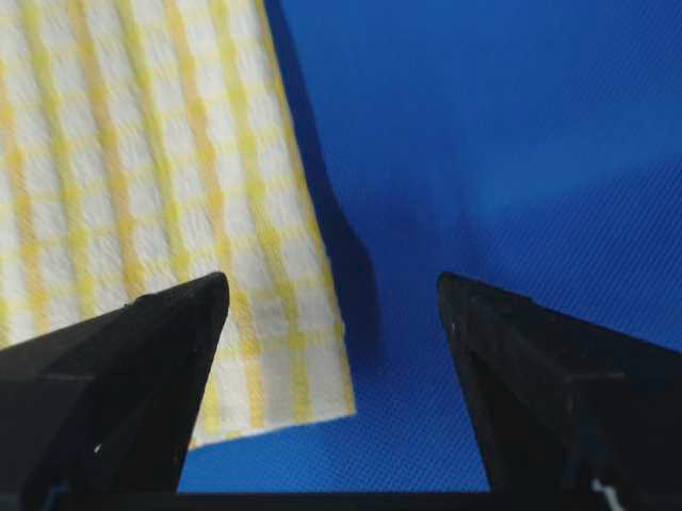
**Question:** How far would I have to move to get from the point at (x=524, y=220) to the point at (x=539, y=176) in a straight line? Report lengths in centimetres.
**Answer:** 1.3 centimeters.

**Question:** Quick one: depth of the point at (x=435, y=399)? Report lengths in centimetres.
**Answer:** 18.7 centimeters.

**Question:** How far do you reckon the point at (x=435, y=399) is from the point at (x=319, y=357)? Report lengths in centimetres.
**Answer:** 3.4 centimeters.

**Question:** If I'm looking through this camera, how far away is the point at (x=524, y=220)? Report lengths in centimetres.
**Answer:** 18.6 centimeters.

